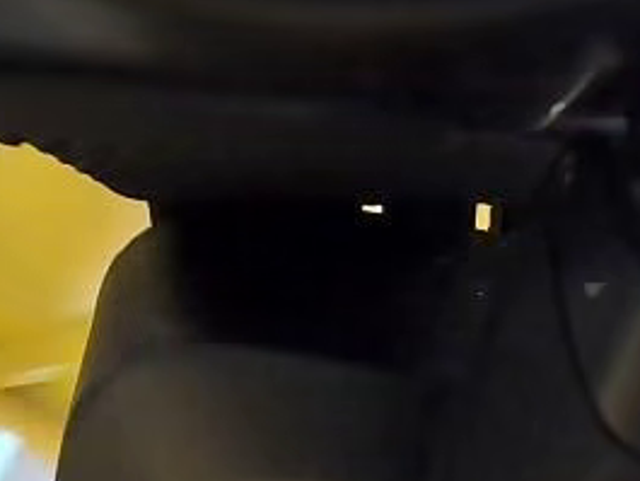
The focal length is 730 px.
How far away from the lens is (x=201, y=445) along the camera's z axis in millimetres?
83

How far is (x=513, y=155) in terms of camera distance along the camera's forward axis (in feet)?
0.209

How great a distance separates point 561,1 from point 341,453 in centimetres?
5.1

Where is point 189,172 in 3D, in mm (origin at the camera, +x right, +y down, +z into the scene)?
(-12, -6, 74)

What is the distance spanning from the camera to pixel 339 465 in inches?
3.18

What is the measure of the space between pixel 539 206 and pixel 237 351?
0.036 m

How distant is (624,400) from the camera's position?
5.8 cm

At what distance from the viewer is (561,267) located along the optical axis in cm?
6.3

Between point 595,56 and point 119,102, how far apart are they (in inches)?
1.49

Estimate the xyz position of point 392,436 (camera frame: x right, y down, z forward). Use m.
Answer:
(0.008, 0.022, 0.079)

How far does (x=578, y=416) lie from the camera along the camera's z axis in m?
0.061

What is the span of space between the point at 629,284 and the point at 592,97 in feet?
0.050

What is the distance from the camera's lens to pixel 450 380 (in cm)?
7.8

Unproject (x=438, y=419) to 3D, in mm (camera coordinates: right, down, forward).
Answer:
(13, 20, 78)

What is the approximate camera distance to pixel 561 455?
6.2cm

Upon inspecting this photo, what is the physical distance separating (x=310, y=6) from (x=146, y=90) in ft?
0.051

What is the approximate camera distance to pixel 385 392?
3.10 inches

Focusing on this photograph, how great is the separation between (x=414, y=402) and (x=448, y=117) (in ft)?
0.106
